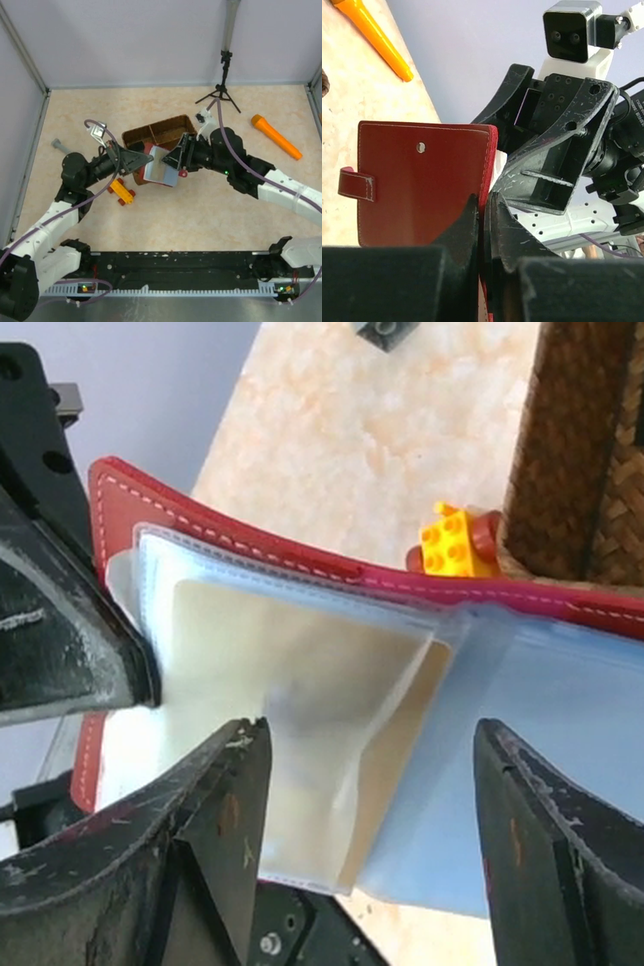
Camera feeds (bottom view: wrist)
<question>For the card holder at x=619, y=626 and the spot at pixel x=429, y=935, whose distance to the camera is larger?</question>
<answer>That's the spot at pixel x=429, y=935.</answer>
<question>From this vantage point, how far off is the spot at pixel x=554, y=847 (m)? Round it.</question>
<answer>It's roughly 0.08 meters from the lens.</answer>
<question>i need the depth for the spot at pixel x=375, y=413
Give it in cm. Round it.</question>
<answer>The spot at pixel x=375, y=413 sits about 51 centimeters away.</answer>
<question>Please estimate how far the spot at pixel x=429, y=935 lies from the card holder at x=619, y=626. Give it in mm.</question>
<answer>The distance is about 311 millimeters.</answer>
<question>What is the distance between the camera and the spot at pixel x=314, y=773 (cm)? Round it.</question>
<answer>It's 16 centimeters away.</answer>
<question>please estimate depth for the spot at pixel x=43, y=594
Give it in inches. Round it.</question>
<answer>Approximately 7 inches.</answer>
